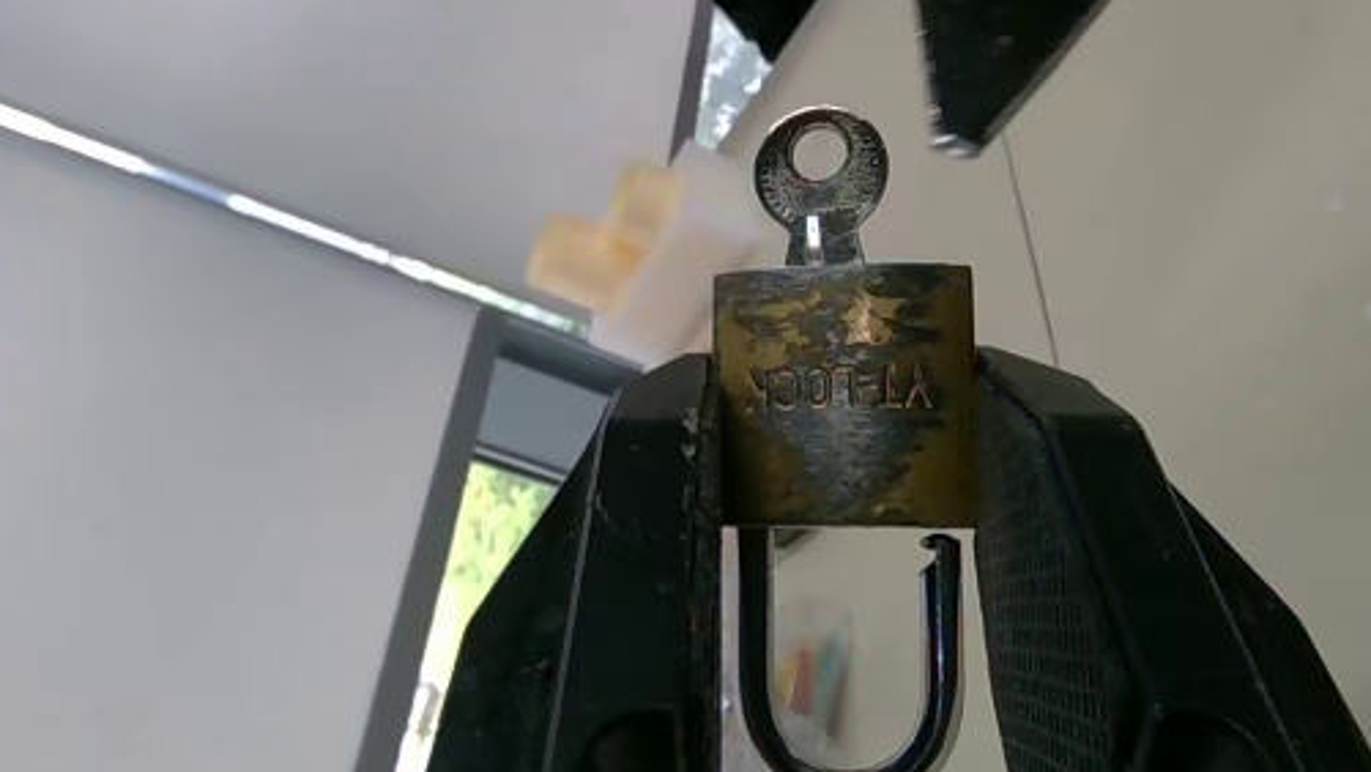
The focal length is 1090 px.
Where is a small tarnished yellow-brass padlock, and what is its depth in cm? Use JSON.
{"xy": [844, 392], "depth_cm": 9.4}
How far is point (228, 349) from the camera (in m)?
0.844
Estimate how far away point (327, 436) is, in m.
0.838
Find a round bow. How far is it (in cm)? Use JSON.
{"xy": [822, 176], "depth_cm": 11.1}
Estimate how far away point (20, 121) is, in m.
0.870
